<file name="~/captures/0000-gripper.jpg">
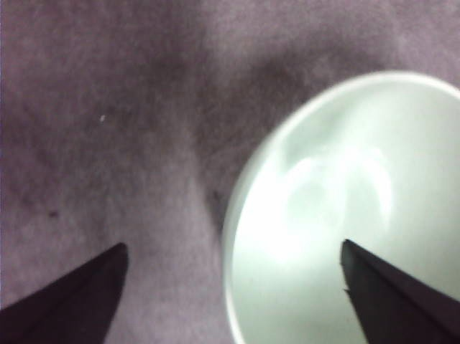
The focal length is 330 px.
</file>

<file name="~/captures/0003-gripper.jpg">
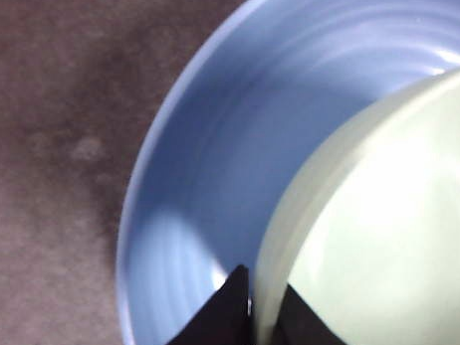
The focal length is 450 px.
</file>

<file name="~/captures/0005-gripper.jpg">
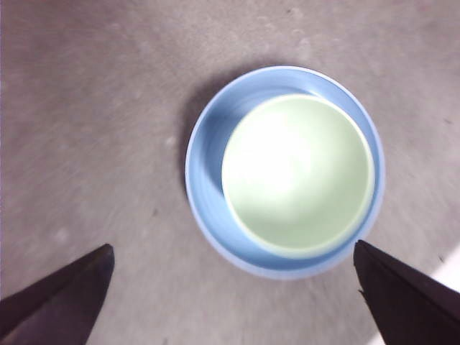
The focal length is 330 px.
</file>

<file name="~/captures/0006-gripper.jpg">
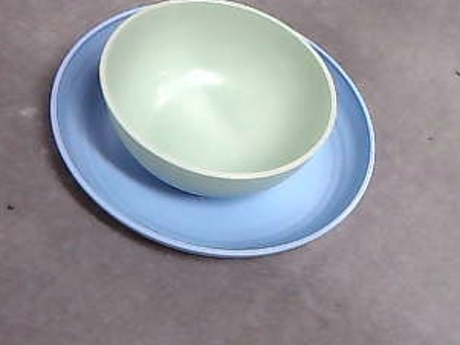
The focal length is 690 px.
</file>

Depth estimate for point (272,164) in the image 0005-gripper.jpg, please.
Depth: 32.7 cm.

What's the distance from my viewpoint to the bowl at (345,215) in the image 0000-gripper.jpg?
Depth: 18.3 cm.

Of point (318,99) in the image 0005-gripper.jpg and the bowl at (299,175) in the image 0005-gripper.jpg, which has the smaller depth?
Point (318,99) in the image 0005-gripper.jpg is closer to the camera.

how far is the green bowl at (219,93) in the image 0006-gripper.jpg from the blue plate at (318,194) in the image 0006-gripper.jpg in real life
My estimate is 9.8 cm.

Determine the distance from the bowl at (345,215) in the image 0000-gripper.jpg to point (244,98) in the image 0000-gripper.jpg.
Around 8.6 cm, point to point.

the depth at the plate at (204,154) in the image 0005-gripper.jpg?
30.4 cm, roughly.

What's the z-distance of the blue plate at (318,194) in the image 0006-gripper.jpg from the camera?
Somewhere near 44.0 cm.

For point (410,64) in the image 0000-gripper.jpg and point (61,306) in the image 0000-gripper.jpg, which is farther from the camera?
Point (410,64) in the image 0000-gripper.jpg sits farther back.

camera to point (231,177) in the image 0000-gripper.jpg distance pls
I'd estimate 16.5 cm.

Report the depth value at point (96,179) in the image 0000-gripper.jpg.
Maybe 14.9 cm.

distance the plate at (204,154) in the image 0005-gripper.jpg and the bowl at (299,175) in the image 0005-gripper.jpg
About 10.1 cm apart.

